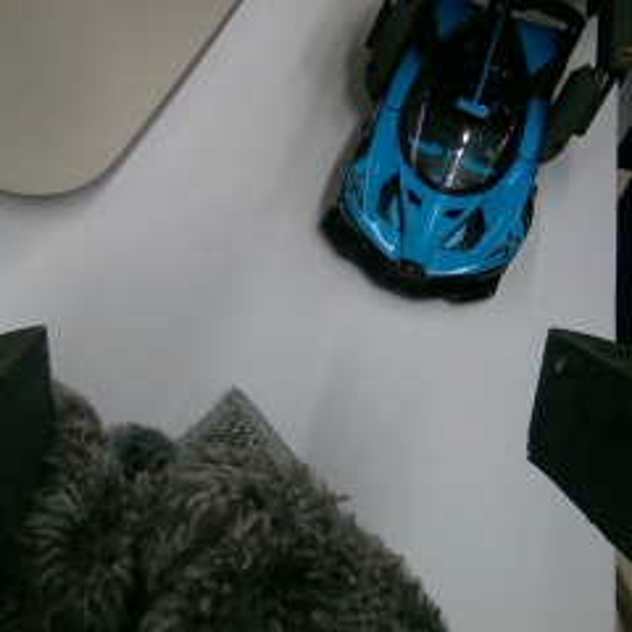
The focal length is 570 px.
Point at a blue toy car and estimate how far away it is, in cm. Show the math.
Position in the image: (430, 217)
Edge pixels: (377, 112), (535, 171)
Apparent span = √((535 - 377)² + (171 - 112)²) = 169 px
True span ≈ 6.1 cm
Depth = focal length · true span / apparent span = 570 · 6.1 / 169 = 20.6 cm
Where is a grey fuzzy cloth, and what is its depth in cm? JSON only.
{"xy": [190, 533], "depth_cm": 9.1}
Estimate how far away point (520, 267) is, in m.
0.22
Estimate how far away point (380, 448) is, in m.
0.18
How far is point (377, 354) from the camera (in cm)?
19.6
